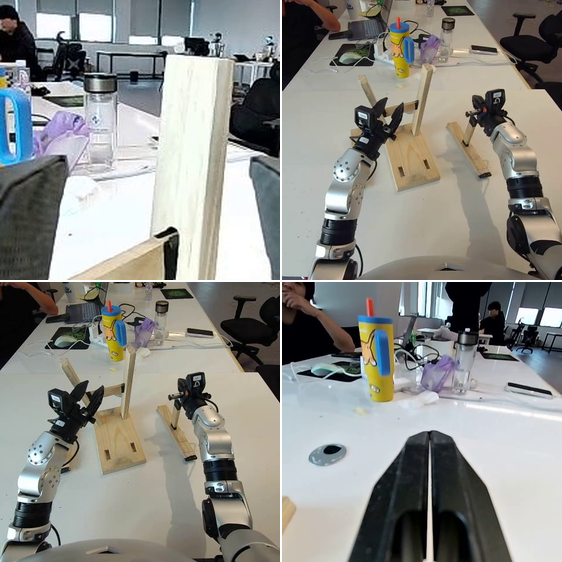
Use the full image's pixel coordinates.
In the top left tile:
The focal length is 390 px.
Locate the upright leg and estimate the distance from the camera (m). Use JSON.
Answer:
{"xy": [185, 231], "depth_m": 0.200}

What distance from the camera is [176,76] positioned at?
0.209 m

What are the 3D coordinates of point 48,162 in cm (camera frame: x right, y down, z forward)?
(-2.1, 0.5, 9.2)

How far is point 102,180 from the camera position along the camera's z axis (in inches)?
28.05

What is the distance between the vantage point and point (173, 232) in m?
0.202

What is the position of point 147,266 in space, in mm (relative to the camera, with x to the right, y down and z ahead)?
(4, 60, 186)

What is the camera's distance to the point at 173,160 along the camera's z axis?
0.681 feet

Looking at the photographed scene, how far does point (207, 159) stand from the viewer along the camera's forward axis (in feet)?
0.642

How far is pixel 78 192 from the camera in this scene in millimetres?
623

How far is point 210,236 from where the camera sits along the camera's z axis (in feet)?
0.650

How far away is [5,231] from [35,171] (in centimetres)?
1.9

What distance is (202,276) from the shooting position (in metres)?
0.196
